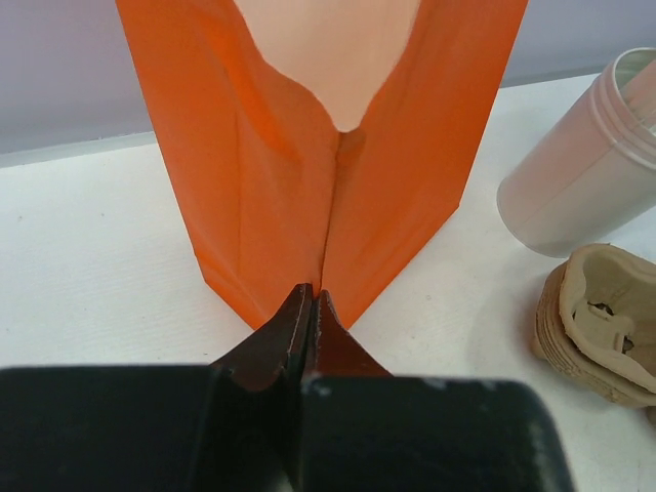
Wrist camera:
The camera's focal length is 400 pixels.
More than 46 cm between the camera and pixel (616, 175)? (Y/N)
N.
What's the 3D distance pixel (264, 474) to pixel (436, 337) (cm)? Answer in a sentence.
Pixel (264, 474) and pixel (436, 337) sit about 29.6 cm from each other.
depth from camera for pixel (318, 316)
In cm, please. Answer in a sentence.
In this image, the depth of pixel (318, 316) is roughly 11.2 cm.
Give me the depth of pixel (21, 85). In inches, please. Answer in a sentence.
From the lens, pixel (21, 85) is about 12.2 in away.
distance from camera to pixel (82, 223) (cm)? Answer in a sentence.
From the lens, pixel (82, 223) is about 33.2 cm away.
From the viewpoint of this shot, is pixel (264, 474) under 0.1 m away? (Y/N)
Y.
